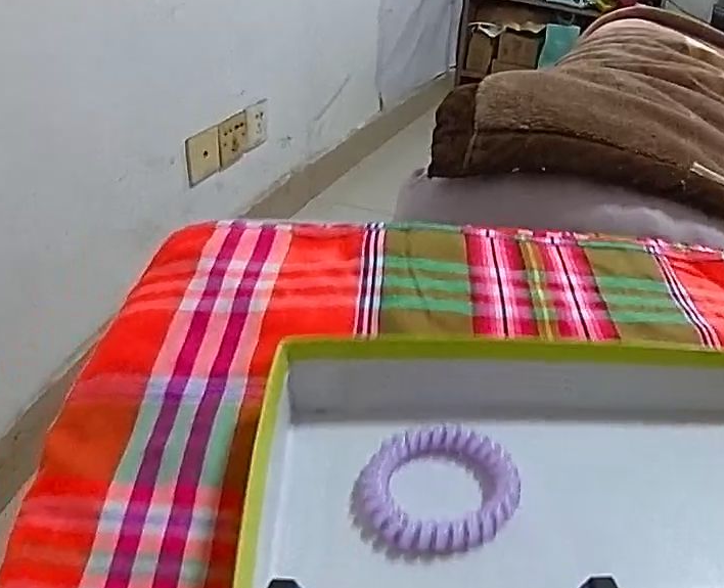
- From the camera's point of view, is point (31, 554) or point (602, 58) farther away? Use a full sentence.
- Looking at point (602, 58) and point (31, 554), the one further back is point (602, 58).
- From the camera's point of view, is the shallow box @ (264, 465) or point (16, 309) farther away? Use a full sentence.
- Looking at point (16, 309) and the shallow box @ (264, 465), the one further back is point (16, 309).
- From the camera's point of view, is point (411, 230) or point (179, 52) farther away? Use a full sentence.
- Looking at point (179, 52) and point (411, 230), the one further back is point (179, 52).
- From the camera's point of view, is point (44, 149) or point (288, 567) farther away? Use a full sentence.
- Looking at point (288, 567) and point (44, 149), the one further back is point (44, 149).
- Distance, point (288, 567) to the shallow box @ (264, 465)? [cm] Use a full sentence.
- The distance of point (288, 567) from the shallow box @ (264, 465) is about 3.3cm.
